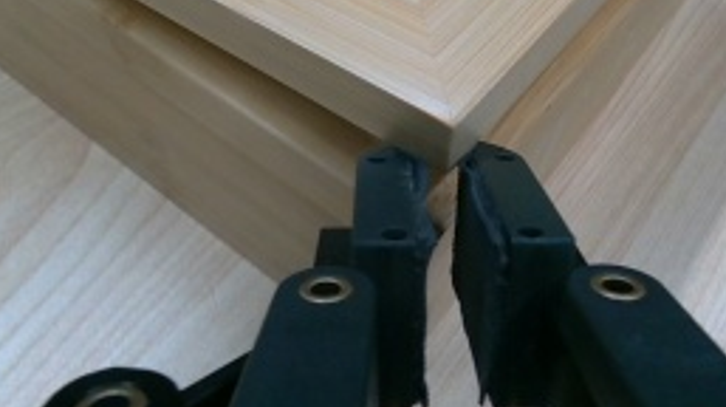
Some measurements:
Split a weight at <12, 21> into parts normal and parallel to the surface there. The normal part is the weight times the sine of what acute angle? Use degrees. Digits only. 0
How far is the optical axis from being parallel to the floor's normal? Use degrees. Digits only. 34
